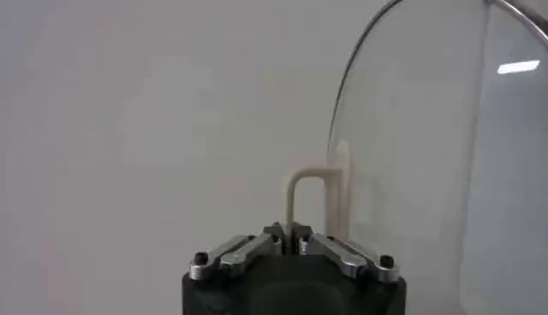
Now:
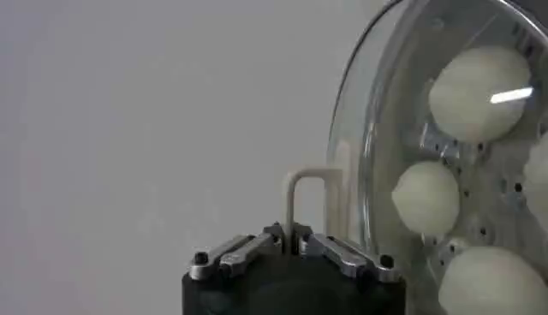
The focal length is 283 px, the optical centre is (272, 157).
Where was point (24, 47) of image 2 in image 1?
out of view
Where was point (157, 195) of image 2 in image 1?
[188, 24]
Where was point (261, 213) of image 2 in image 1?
[295, 36]
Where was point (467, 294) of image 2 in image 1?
out of view
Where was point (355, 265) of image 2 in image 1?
on the gripper
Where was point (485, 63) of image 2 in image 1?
out of view
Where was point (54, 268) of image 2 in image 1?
[98, 105]
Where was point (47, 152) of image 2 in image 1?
out of view
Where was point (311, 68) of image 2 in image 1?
out of view
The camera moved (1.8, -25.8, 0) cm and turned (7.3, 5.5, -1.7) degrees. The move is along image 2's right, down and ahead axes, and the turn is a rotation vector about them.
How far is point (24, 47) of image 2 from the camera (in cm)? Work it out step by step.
Match in image 1: out of view, so can't triangulate
Estimated depth ~ 51.5 cm
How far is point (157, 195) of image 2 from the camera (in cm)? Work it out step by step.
Match in image 1: (188, 24)
Lens distortion: small
Corrected for the turn = (188, 24) rotated by (-7.3, -5.5, 1.7) degrees = (166, 60)
Disparity in y = 60 - 195 = -135 px
Pixels from centre = 60 - 157 = -97 px
Depth = (focal length * move down - pixels from centre * move ahead) / disparity = (283 * (-25.8) - (-97) * 0) / (-135) = (-7301.4 - 0) / (-135) = -7301.4 / (-135) = 54.1 cm
